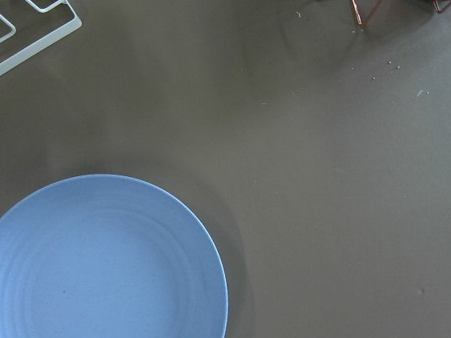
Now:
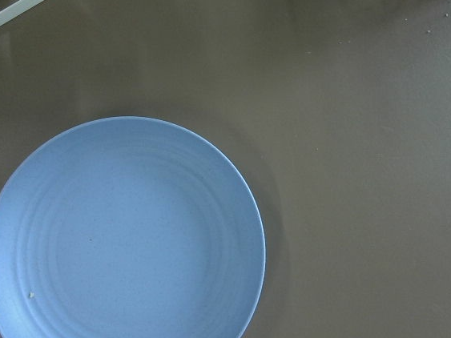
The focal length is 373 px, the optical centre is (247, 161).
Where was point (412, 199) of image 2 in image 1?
[366, 236]
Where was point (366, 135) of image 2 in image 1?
[320, 178]
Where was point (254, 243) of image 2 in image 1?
[218, 288]
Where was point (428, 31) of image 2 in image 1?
[373, 78]
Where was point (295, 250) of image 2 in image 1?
[259, 290]
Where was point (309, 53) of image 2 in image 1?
[264, 104]
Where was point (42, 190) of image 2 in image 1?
[16, 246]
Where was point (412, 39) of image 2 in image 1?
[359, 86]
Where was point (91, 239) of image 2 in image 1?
[64, 291]
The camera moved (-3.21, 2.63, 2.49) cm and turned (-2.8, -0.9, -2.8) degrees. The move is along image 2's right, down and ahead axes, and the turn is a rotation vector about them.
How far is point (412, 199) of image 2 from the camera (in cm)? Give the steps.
Same point in image 1: (366, 236)
Lens distortion: small
Corrected for the turn = (366, 236) rotated by (2.8, 0.9, 2.8) degrees = (368, 223)
Disparity in x = 368 - 412 = -44 px
Pixels from centre = 368 - 247 = 121 px
Depth = (focal length × move right - pixels from centre × move ahead) / disparity = (373 × (-3.21) - 121 × 2.49) / (-44) = (-1197.33 - 301.29) / (-44) = -1498.62 / (-44) = 34.1 cm
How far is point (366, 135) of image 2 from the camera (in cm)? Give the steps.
Same point in image 1: (320, 178)
Lens distortion: small
Corrected for the turn = (320, 178) rotated by (2.8, 0.9, 2.8) degrees = (326, 163)
Disparity in x = 326 - 366 = -40 px
Pixels from centre = 326 - 247 = 79 px
Depth = (focal length × move right - pixels from centre × move ahead) / disparity = (373 × (-3.21) - 79 × 2.49) / (-40) = (-1197.33 - 196.71) / (-40) = -1394.04 / (-40) = 34.9 cm
